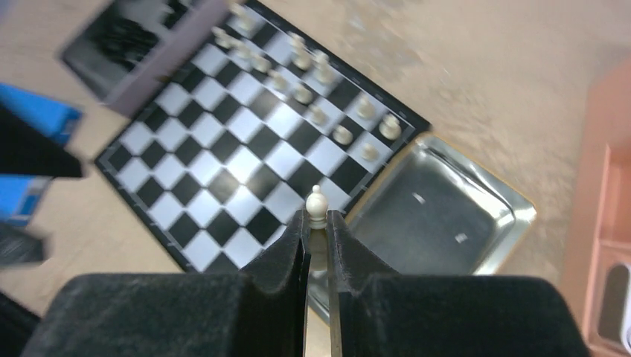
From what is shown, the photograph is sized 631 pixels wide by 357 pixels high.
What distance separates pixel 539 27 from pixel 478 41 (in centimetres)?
6.3

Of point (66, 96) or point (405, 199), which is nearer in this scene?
point (405, 199)

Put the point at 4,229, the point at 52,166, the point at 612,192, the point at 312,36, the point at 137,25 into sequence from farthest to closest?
the point at 137,25
the point at 312,36
the point at 612,192
the point at 52,166
the point at 4,229

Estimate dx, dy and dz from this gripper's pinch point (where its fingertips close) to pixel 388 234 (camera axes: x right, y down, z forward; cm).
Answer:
(6.8, 3.5, 17.1)

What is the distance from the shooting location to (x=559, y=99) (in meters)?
0.323

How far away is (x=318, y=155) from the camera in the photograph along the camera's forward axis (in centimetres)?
33.6

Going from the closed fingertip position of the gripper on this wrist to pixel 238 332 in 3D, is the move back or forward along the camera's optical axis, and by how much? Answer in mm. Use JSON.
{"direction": "back", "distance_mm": 116}

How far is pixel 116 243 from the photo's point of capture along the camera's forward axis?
37.4 cm

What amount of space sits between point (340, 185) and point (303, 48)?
0.149 meters

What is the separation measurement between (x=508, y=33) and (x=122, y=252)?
1.631 feet

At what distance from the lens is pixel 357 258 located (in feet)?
0.288

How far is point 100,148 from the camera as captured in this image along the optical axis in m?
0.406

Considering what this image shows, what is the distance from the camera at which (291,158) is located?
341mm

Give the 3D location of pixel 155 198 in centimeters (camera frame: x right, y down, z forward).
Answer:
(-18.6, 1.6, 35.9)

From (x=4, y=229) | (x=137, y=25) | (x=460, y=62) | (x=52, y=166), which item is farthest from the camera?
(x=137, y=25)

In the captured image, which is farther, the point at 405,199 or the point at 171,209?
the point at 171,209

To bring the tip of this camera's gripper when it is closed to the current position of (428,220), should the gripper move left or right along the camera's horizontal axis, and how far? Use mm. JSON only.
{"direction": "right", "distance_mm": 107}

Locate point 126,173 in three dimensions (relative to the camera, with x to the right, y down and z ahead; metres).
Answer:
(-0.227, -0.012, 0.372)

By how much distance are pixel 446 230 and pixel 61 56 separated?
49.0 centimetres

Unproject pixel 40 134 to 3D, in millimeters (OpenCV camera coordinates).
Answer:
(-149, -26, 169)

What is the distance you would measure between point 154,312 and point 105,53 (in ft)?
1.687

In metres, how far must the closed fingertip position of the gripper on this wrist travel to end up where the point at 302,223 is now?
0.027

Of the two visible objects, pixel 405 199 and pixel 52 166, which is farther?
pixel 405 199

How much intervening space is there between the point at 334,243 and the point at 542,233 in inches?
11.26

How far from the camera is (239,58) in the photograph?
37.9 cm

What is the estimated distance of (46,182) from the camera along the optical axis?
40.5 cm

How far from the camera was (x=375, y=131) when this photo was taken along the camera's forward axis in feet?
1.087
